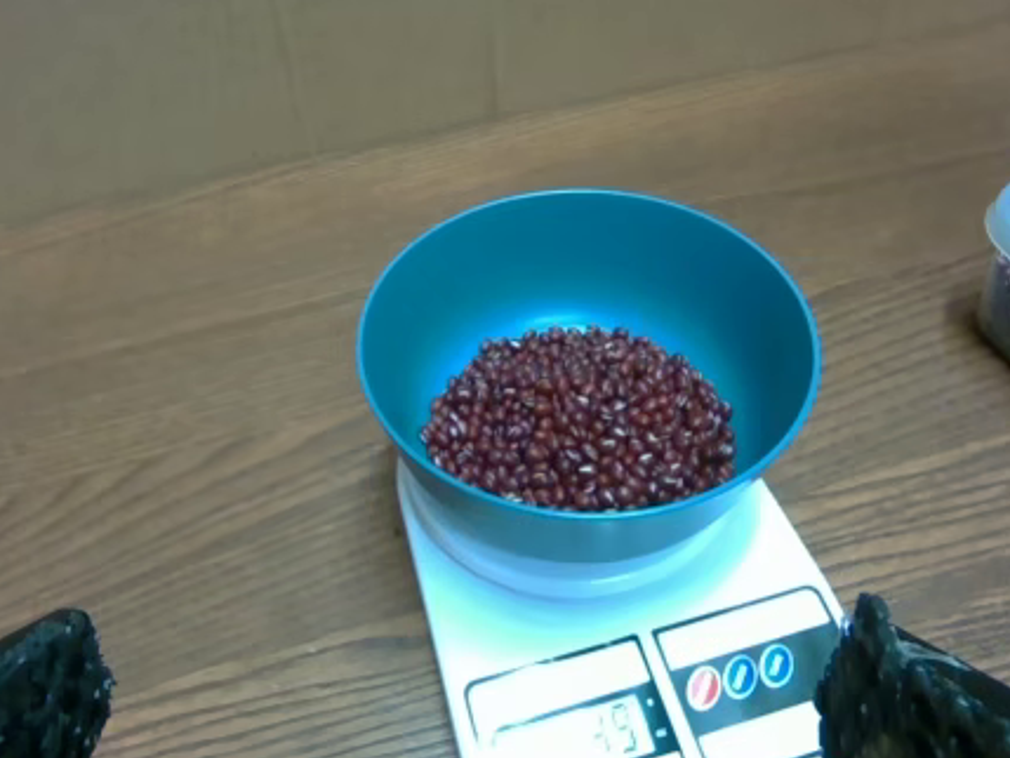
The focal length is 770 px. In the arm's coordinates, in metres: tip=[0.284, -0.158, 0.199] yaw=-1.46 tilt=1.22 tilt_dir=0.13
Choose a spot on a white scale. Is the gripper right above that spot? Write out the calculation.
White scale: at (632, 669)
Where the gripper would land: below the picture
Gap right in the picture ~ 0.050 m
Gap up in the picture ~ 0.077 m
Picture right, in the arm's axes = (cos(yaw), sin(yaw)) = (cos(-1.46), sin(-1.46)) = (0.111, -0.994)
Picture up, in the arm's axes = (-sin(yaw), cos(yaw)) = (0.994, 0.111)
Move = gap right * picture right + gap up * picture up = 0.050 * (0.111, -0.994) + 0.077 * (0.994, 0.111) = (0.082, -0.041) m
New position = tip + move = (0.284, -0.158) + (0.082, -0.041) = (0.366, -0.199) m
Distance to move = sqrt(0.082**2 + (-0.041)**2) = 0.092 m
Lined up (within 0.02 m)? 0.092 >= 0.02, so no
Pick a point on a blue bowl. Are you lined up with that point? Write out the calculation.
Blue bowl: at (568, 255)
Where the gripper would land: below the picture
Gap right in the picture ~ 0.035 m
Gap up in the picture ~ 0.247 m
Picture right, in the arm's axes = (cos(yaw), sin(yaw)) = (cos(-1.46), sin(-1.46)) = (0.111, -0.994)
Picture up, in the arm's axes = (-sin(yaw), cos(yaw)) = (0.994, 0.111)
Move = gap right * picture right + gap up * picture up = 0.035 * (0.111, -0.994) + 0.247 * (0.994, 0.111) = (0.249, -0.007) m
New position = tip + move = (0.284, -0.158) + (0.249, -0.007) = (0.533, -0.165) m
Distance to move = sqrt(0.249**2 + (-0.007)**2) = 0.249 m
Lined up (within 0.02 m)? 0.249 >= 0.02, so no
